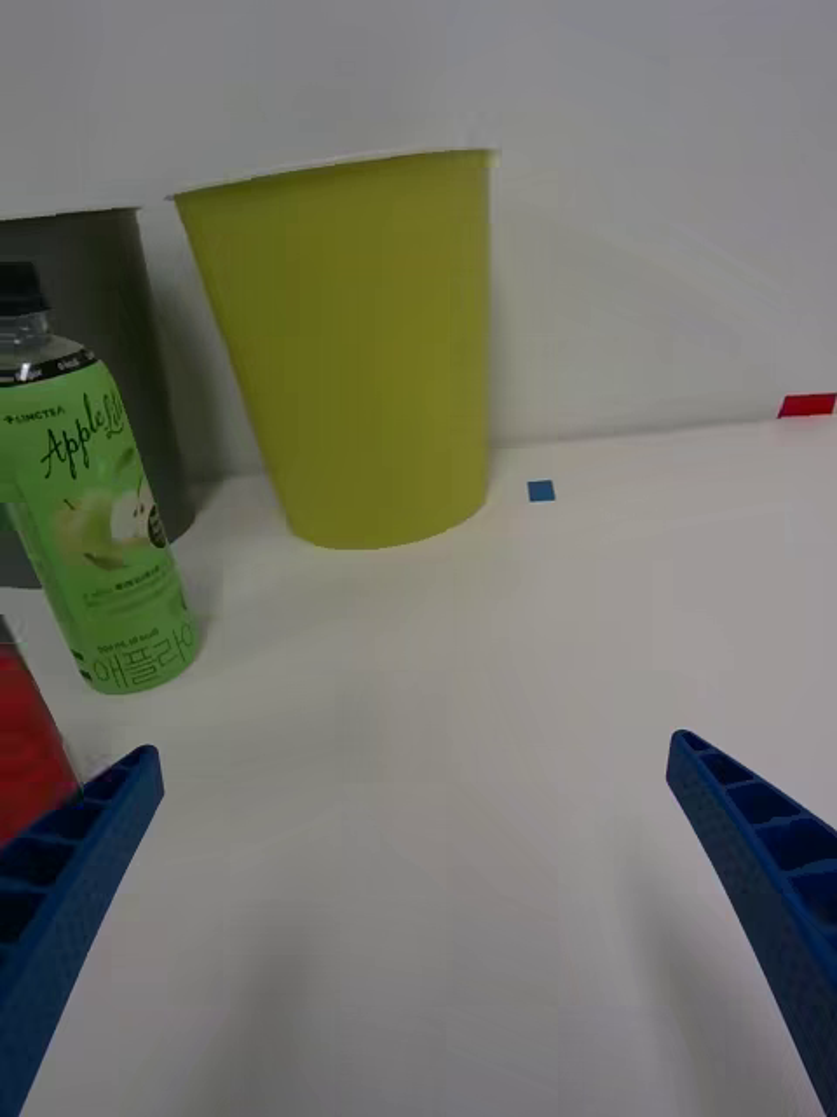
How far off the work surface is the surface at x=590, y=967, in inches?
0.0 inches
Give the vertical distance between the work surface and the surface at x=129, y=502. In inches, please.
3.9 inches
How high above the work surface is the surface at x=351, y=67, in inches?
11.6 inches
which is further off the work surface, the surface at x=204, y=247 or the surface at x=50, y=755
the surface at x=204, y=247
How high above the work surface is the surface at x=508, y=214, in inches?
7.3 inches
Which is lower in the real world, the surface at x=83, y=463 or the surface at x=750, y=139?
the surface at x=83, y=463
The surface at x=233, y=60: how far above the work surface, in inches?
12.1 inches
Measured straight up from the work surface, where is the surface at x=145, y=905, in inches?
0.0 inches
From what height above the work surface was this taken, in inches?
8.3 inches
